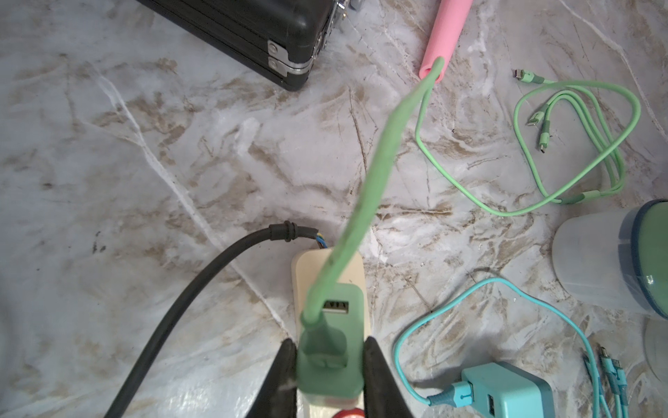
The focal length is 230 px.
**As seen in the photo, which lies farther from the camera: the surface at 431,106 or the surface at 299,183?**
That would be the surface at 431,106.

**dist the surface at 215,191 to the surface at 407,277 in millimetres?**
About 164 millimetres.

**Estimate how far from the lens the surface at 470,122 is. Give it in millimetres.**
The surface at 470,122 sits about 233 millimetres away.

